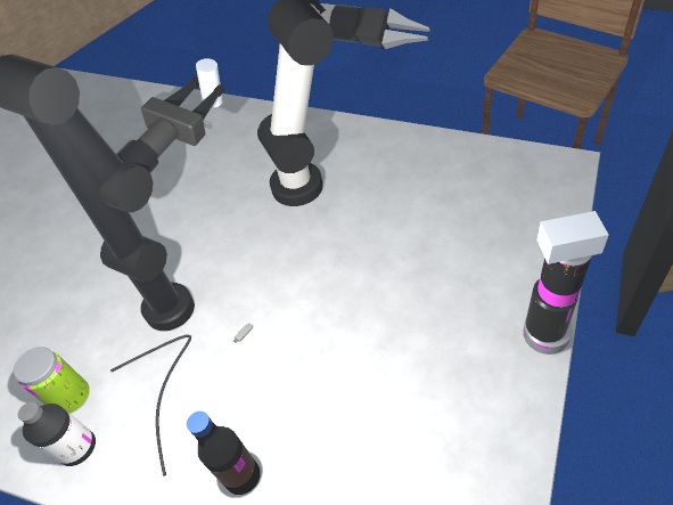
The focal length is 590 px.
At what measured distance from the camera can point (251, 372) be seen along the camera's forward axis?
3.646 feet

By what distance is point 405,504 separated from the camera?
92.8 centimetres

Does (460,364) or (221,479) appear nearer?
(221,479)

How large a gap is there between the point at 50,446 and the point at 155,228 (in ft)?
1.74

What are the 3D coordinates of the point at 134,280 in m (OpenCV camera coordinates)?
(-0.356, 0.051, 1.094)

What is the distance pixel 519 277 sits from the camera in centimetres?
115.6

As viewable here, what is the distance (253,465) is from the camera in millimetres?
955

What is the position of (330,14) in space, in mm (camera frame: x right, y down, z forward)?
(-11, -510, 1283)

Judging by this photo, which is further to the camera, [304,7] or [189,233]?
[189,233]

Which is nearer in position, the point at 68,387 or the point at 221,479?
the point at 221,479

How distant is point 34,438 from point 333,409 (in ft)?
1.52

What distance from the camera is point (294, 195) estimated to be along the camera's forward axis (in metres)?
1.33

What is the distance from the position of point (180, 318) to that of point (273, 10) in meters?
0.60

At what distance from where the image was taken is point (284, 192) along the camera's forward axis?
1.34 meters

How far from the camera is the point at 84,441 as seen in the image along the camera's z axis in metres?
1.04

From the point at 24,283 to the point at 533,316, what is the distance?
41.07 inches

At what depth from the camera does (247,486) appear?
960mm
